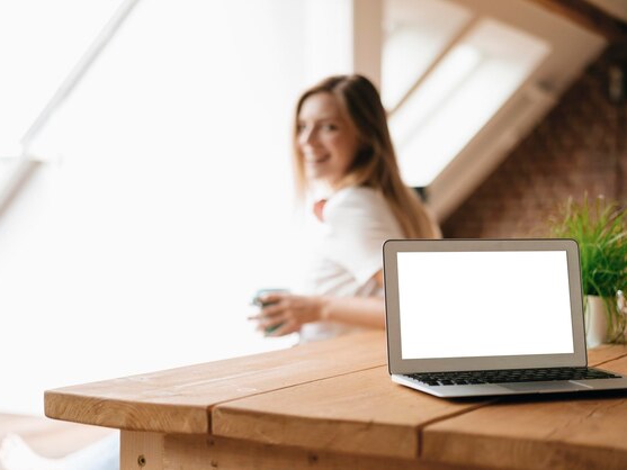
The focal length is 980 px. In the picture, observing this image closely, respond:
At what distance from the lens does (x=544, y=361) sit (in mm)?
1495

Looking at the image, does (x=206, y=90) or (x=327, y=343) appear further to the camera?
(x=206, y=90)

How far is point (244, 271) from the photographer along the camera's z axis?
14.7 ft

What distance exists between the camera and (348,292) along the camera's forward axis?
243cm

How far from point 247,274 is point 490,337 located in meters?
3.02

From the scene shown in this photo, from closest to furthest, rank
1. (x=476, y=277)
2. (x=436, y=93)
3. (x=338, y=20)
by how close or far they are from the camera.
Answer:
(x=476, y=277) < (x=338, y=20) < (x=436, y=93)

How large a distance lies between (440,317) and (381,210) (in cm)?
99

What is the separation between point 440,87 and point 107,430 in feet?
11.1

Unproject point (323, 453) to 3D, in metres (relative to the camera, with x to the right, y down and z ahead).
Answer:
(0.01, 0.28, 1.27)

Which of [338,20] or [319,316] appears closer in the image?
[319,316]

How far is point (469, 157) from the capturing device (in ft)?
22.6

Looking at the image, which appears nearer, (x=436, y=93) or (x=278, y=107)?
(x=278, y=107)

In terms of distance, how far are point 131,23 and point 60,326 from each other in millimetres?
1441

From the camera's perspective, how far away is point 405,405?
4.20 feet

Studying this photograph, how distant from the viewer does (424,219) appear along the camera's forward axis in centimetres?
258

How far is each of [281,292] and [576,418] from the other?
1.14 m

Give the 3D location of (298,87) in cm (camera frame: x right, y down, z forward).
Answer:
(-6, -65, 430)

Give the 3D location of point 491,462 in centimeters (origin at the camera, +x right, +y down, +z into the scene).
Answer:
(20, 26, 110)

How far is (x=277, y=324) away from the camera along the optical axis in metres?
2.23

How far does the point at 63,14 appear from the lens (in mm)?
4058

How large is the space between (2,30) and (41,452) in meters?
1.68

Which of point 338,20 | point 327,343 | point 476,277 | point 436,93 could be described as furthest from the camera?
point 436,93

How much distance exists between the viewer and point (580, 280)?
155 cm
